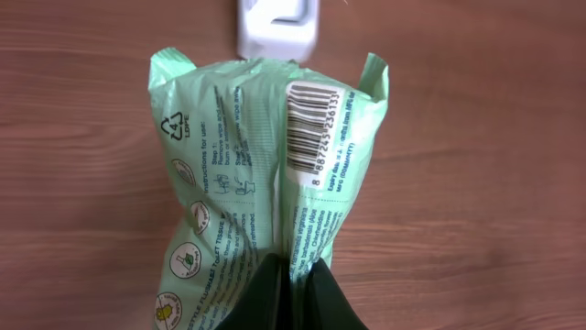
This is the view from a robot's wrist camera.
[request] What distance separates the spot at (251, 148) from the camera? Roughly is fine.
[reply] 0.09 m
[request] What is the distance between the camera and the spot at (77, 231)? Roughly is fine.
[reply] 0.34 m
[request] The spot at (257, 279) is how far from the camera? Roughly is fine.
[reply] 0.08 m
